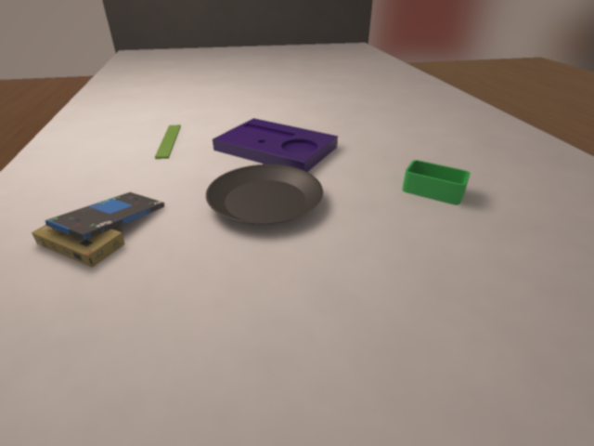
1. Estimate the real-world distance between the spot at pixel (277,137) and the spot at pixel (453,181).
10 inches
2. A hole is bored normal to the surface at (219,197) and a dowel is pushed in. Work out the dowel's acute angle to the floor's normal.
33 degrees
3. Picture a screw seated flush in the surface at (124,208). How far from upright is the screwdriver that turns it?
12 degrees
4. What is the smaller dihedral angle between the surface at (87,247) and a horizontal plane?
0 degrees
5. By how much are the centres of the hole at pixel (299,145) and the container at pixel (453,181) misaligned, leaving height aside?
7 inches
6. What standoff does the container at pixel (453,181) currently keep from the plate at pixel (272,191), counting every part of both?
4 inches
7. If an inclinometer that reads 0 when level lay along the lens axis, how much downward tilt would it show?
35 degrees
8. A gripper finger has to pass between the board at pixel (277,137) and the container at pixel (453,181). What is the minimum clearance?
5 inches
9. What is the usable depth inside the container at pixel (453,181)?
1 inch
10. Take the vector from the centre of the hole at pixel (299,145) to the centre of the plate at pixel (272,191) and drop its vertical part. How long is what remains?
5 inches
